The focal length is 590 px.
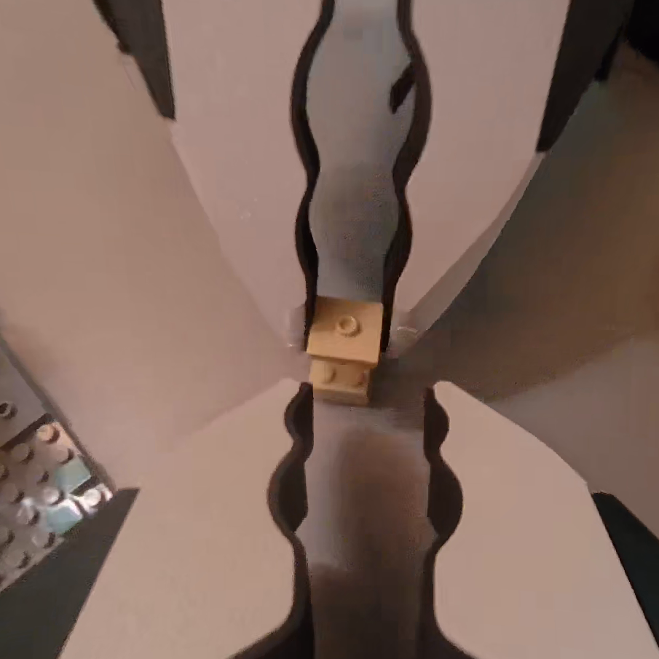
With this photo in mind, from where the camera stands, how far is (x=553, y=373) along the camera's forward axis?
162 millimetres

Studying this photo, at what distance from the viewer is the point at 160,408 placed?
0.563 ft

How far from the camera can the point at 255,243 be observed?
0.414 feet

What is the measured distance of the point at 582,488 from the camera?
0.292 ft

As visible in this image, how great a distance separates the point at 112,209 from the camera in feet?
0.676

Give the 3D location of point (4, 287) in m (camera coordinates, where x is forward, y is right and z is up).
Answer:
(0.197, -0.100, 0.011)

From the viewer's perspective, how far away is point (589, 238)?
18.0 cm

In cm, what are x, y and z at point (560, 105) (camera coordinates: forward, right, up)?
(11.1, 4.2, 3.9)

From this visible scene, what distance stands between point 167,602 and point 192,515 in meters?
0.017

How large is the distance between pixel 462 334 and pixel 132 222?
112 millimetres

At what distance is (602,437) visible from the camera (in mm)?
151

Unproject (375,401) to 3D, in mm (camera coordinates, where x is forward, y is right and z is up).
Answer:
(164, 14, -22)

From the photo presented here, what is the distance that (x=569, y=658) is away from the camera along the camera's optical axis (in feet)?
0.198

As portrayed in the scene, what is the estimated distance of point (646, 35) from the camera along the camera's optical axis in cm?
20.4
